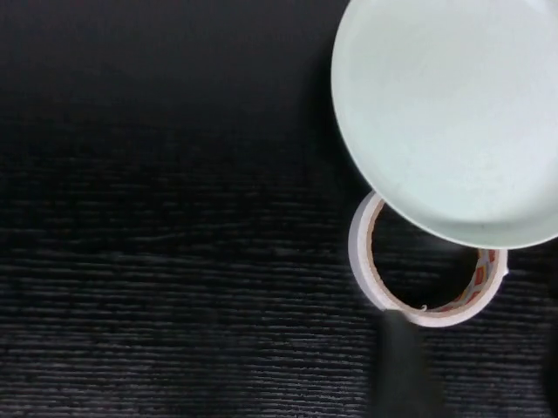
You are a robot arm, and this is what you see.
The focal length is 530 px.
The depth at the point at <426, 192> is 0.32m.
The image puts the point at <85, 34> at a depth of 0.31m.
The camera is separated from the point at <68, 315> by 0.28m.
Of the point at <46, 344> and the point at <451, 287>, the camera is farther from the point at <451, 287>.
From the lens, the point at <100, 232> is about 0.29m away.
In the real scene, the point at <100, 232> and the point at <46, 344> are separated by 0.06m, point to point.
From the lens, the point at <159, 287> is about 0.29m away.
